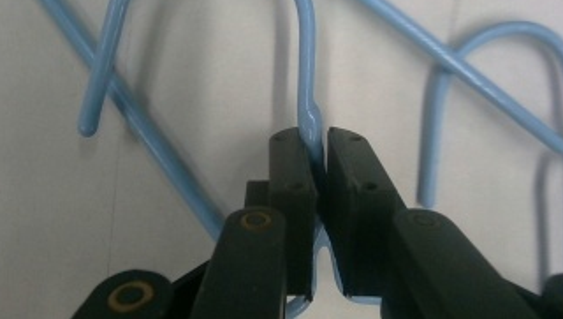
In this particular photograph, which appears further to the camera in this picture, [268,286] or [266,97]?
[266,97]

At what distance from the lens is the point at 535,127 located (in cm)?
12.3

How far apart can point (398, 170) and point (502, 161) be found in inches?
1.42

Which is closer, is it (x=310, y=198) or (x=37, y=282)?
(x=310, y=198)

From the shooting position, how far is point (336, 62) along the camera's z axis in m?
0.11

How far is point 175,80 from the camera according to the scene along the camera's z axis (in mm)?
103

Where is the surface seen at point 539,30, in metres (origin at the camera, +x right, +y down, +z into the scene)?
(0.079, -0.039, 0.115)

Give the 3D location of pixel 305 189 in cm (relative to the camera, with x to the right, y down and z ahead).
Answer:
(0.4, 0.6, 7.2)

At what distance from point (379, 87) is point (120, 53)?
0.07 metres

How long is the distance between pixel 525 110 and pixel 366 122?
5.3 cm

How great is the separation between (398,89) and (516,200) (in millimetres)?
58

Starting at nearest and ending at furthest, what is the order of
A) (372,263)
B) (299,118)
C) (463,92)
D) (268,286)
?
(268,286) < (372,263) < (299,118) < (463,92)

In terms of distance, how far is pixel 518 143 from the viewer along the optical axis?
0.12 m

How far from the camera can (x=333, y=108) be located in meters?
0.11

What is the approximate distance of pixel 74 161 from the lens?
0.10 m

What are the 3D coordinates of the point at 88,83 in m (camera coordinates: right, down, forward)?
(-0.050, -0.020, 0.098)

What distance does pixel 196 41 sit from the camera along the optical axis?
10.2 cm

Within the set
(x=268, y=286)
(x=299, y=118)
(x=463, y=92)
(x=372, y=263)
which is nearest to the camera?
(x=268, y=286)

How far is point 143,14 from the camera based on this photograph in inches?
3.88

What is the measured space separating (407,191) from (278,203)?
0.211 ft

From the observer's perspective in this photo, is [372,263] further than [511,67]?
No

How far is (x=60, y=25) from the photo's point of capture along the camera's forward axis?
3.73 inches

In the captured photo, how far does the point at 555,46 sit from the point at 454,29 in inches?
1.33
